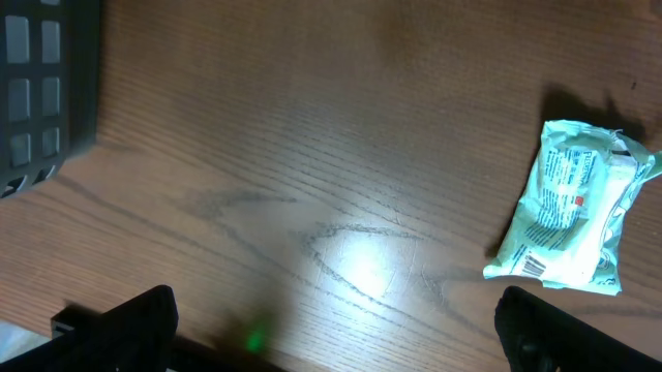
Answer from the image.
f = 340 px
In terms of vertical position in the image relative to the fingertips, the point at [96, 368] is further down.
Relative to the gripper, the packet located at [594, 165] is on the right.
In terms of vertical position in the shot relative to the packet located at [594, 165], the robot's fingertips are further down.
